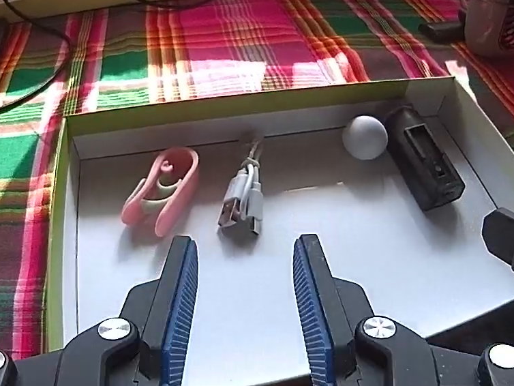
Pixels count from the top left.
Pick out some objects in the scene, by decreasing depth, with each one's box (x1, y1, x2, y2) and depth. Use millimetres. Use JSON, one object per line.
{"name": "white ball", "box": [342, 115, 388, 161], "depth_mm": 228}
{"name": "pink clip", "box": [121, 147, 198, 237], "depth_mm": 215}
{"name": "black battery charger", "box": [384, 106, 465, 211], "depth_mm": 209}
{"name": "white USB cable", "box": [218, 139, 263, 235], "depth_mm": 199}

